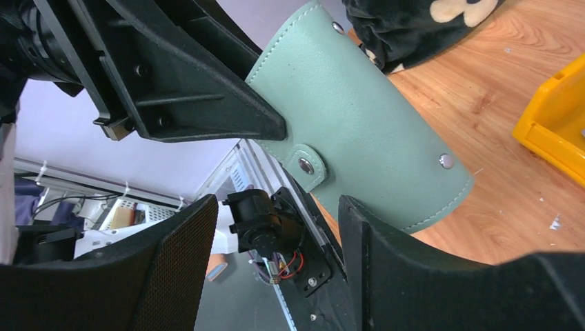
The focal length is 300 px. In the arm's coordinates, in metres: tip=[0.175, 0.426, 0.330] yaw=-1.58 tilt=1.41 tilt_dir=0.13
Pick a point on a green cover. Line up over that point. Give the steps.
Green cover: pixel (372, 148)
Spot straight below the gripper: (448, 272)
Offset right in the image ≈ 0.053 m (measured parallel to the ground, though from here the point appears left of the landing spot)
Offset up in the image ≈ 0.010 m
Image right, in the arm's axes = (cos(yaw), sin(yaw)) = (cos(-1.58), sin(-1.58)) = (-0.009, -1.000)
Image up, in the arm's axes = (-sin(yaw), cos(yaw)) = (1.000, -0.009)
Move = offset right × image right + offset up × image up = 0.053 × (-0.009, -1.000) + 0.010 × (1.000, -0.009) = (0.010, -0.053) m
Goal = tip + move = (0.175, 0.426) + (0.010, -0.053) = (0.185, 0.373) m
Length of the move = √(0.010² + (-0.053)²) = 0.054 m
Already lined up (within 0.02 m)? 0.054 ≥ 0.02, so no
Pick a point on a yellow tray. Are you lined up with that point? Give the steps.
Yellow tray: pixel (549, 127)
Spot straight below the gripper: (448, 272)
Offset right in the image ≈ 0.142 m
Offset up in the image ≈ 0.137 m
Image right, in the arm's axes = (cos(yaw), sin(yaw)) = (cos(-1.58), sin(-1.58)) = (-0.009, -1.000)
Image up, in the arm's axes = (-sin(yaw), cos(yaw)) = (1.000, -0.009)
Move = offset right × image right + offset up × image up = 0.142 × (-0.009, -1.000) + 0.137 × (1.000, -0.009) = (0.136, -0.143) m
Goal = tip + move = (0.175, 0.426) + (0.136, -0.143) = (0.311, 0.283) m
Length of the move = √(0.136² + (-0.143)²) = 0.197 m
Lined up (within 0.02 m)? 0.197 ≥ 0.02, so no
